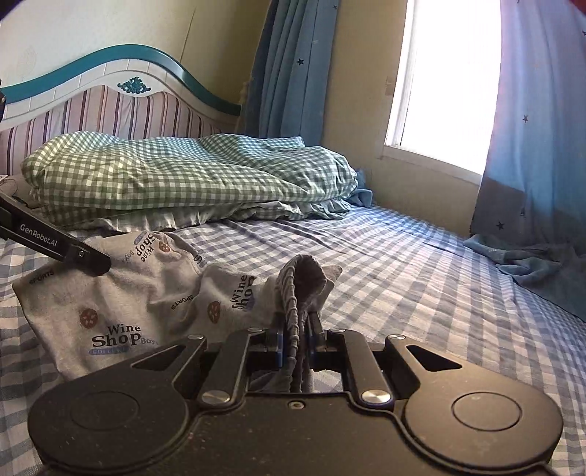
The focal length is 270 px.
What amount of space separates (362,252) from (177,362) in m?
0.571

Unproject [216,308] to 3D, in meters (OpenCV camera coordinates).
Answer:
(-0.058, 0.040, 0.186)

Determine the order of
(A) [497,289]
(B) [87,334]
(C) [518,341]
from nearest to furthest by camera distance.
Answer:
(B) [87,334], (C) [518,341], (A) [497,289]

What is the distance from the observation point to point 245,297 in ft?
0.625

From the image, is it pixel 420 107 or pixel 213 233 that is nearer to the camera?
pixel 213 233

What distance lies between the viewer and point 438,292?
477mm

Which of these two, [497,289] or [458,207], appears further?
[458,207]

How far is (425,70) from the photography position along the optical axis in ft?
3.331

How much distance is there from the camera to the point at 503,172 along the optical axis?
88.6cm

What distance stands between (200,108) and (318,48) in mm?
698

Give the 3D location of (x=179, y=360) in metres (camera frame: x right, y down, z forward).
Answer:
(-0.035, 0.032, 0.070)

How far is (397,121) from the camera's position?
1162 mm

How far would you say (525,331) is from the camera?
1.225 ft

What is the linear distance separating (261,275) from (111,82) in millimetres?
1116

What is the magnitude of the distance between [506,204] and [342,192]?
760 millimetres

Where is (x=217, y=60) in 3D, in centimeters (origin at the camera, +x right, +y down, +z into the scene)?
(-45.2, -107.4, 120.7)

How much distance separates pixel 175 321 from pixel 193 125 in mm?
1332

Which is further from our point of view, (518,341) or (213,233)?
(213,233)

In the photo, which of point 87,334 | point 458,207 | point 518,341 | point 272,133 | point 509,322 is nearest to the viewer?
point 87,334

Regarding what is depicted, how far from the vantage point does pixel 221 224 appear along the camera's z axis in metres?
0.606

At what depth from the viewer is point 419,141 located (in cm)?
113.4

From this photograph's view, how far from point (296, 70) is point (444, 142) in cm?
80.4

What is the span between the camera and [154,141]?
27.32 inches
